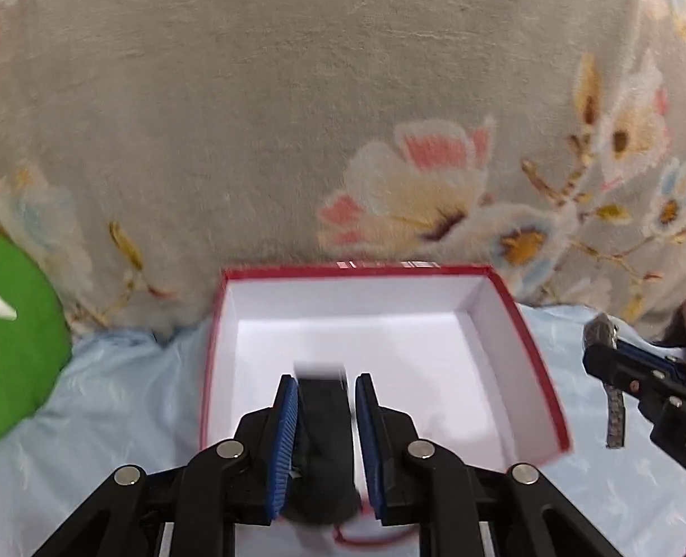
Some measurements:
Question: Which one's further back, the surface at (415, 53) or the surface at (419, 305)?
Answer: the surface at (419, 305)

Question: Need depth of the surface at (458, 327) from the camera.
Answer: 44.8 centimetres

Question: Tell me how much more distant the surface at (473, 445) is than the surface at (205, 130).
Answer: 6.0 centimetres

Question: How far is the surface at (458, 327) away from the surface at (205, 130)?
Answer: 38.5 centimetres

